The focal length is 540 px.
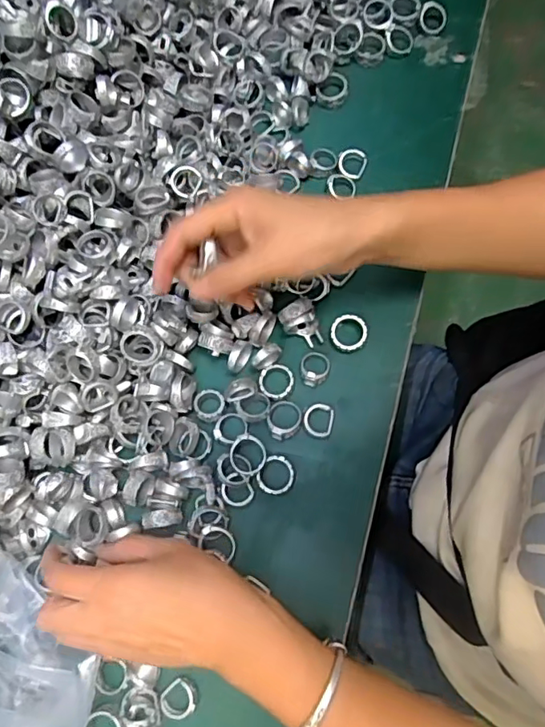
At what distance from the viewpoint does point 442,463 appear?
1.535 feet

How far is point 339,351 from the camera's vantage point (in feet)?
1.331

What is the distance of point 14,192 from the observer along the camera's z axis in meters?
0.376

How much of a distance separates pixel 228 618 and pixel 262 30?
0.459 m

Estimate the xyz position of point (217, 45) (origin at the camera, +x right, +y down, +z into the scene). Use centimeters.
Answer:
(-4.5, -26.3, 45.7)

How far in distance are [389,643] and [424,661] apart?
0.104 ft

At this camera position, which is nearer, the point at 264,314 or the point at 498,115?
the point at 264,314

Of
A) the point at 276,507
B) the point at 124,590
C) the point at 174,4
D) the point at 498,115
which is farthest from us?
the point at 498,115

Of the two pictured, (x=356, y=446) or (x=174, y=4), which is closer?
(x=356, y=446)

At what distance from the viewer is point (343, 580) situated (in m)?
0.368

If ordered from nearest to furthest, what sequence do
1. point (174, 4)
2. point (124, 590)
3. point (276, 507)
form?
point (124, 590)
point (276, 507)
point (174, 4)

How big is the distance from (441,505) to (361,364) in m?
0.145

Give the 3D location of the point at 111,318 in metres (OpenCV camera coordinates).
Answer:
(-0.111, -0.030, 0.374)

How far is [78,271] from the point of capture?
36.5 cm

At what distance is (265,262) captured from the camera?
30.8 cm

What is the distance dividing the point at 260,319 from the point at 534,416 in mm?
193

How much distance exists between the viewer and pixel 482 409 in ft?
1.350

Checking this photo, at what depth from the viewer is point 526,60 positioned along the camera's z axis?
134.6 centimetres

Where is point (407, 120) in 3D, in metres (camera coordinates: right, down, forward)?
(0.115, -0.205, 0.464)

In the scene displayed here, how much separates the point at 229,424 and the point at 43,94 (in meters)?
0.271

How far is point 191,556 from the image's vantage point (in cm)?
30.7

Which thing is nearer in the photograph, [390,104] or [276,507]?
[276,507]

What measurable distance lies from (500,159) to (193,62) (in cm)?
106.9
